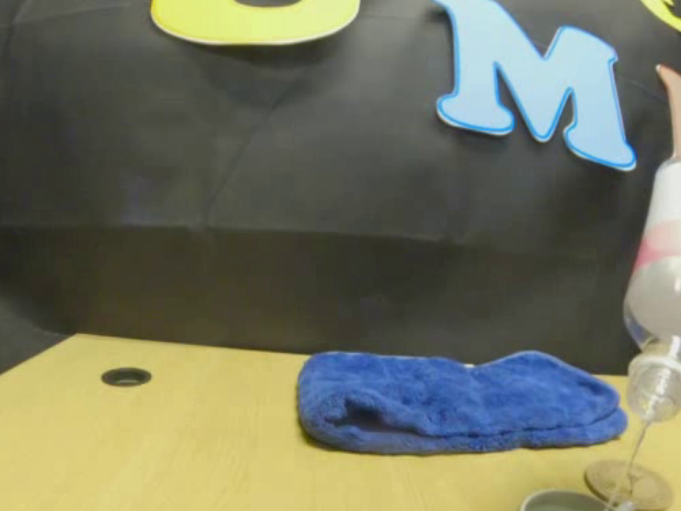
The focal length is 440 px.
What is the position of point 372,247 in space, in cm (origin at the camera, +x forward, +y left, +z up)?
(61.0, -4.5, 1.4)

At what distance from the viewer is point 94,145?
1.731ft

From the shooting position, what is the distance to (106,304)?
0.56m

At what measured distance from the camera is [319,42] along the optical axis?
58.8cm

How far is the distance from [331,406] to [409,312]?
29.0 centimetres

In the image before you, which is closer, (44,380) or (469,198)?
(44,380)

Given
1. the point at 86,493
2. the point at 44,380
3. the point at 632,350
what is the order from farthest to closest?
the point at 632,350 > the point at 44,380 > the point at 86,493

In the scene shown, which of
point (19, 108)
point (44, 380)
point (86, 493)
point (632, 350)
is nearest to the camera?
point (86, 493)

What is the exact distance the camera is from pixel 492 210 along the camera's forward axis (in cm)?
63.3

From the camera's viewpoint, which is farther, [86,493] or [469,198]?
[469,198]

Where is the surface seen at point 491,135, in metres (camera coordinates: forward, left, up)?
(0.633, -0.237, 0.219)

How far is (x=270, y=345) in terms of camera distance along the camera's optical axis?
60.0cm

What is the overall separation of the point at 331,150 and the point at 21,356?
597 millimetres

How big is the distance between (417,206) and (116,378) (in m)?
0.48

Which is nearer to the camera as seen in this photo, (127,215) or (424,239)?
(127,215)

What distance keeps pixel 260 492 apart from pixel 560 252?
601 millimetres

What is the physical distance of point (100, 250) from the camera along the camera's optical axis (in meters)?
0.55

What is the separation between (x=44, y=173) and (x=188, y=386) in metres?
0.41

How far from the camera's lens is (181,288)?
1.896 feet

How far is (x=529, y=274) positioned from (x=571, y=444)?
32.9 cm

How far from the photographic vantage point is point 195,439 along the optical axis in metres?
0.33

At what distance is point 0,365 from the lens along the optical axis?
52.3 cm

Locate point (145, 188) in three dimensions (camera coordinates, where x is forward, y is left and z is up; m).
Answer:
(0.553, 0.262, 0.114)
